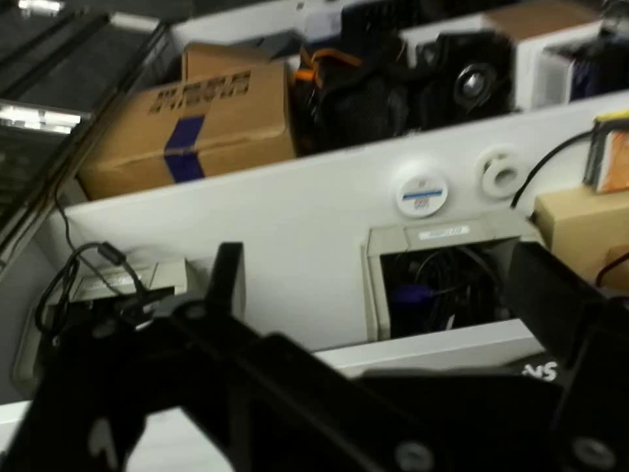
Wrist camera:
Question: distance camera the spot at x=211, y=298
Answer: 12.2 centimeters

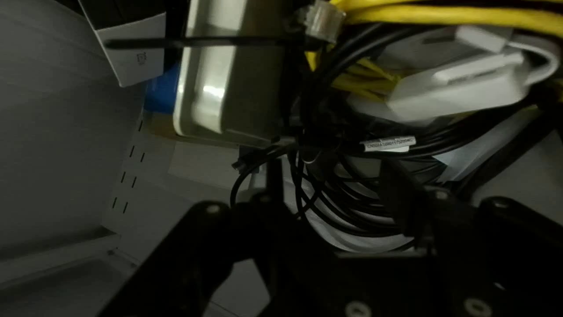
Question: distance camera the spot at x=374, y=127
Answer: 24.9 centimeters

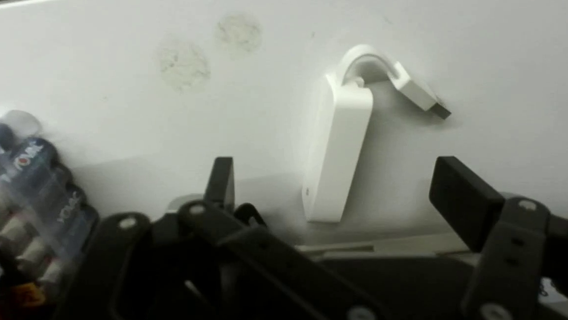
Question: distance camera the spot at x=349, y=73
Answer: 16.2 centimeters

